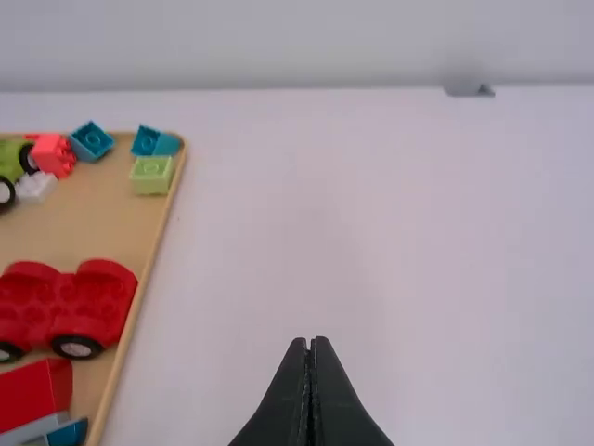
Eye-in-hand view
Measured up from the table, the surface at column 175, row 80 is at 0.0 inches.
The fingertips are 5.3 inches off the table.
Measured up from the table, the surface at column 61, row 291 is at 1.0 inches.
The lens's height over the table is 8.9 inches.
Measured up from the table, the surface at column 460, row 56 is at 1.2 inches.
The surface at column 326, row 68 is 0.6 inches above the table.
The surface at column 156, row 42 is 2.0 inches above the table.
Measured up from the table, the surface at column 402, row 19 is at 3.1 inches.
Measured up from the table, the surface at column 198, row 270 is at 0.0 inches.
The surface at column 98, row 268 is 1.3 inches above the table.
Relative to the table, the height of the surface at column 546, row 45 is 1.8 inches.
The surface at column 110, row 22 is 3.0 inches above the table.
